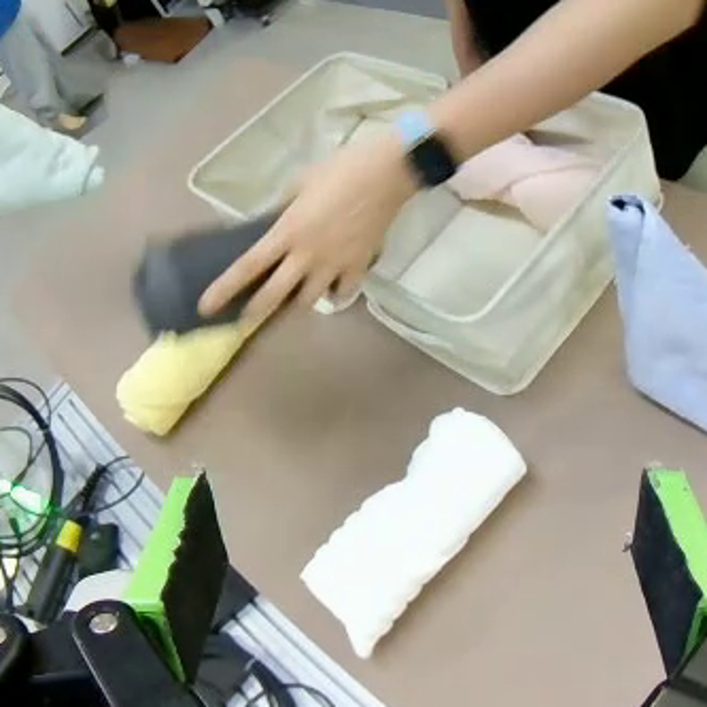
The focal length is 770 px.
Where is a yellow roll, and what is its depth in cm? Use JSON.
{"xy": [160, 389], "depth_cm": 80.5}
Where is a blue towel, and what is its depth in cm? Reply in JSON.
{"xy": [701, 357], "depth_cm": 59.6}
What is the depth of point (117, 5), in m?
3.52
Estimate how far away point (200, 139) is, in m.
1.20
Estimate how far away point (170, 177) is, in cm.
116.1
